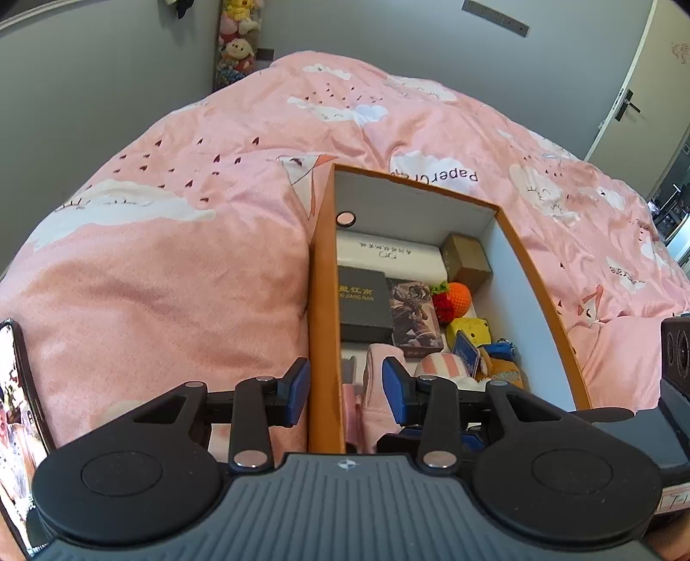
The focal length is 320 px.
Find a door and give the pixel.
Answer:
[638,86]

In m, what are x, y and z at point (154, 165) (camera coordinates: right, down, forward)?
(-0.274, -0.172, 0.377)

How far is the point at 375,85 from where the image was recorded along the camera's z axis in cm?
86.9

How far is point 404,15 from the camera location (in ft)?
4.586

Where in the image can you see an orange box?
(321, 276)

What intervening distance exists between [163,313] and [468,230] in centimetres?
35.7

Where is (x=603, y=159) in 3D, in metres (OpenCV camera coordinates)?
(1.819, -0.888, 1.579)

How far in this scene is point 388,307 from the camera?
0.317 metres

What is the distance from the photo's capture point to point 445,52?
1.523 meters

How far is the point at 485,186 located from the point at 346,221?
0.298 m

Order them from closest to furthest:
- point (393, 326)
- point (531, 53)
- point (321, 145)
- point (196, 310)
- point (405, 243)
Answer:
point (196, 310)
point (393, 326)
point (405, 243)
point (321, 145)
point (531, 53)

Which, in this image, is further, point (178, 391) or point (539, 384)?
point (539, 384)

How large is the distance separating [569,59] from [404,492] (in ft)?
7.774

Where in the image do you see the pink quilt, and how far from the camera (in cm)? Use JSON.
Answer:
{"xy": [173, 259], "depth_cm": 20.6}

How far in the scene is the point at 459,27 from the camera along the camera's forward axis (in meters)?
1.375

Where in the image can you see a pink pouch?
[376, 382]

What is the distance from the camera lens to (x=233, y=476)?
55 mm

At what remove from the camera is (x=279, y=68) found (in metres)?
0.789

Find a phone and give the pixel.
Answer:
(17,432)

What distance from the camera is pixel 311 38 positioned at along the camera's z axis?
160.2 cm

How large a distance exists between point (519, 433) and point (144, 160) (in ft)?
1.669

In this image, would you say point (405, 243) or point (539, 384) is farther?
point (405, 243)
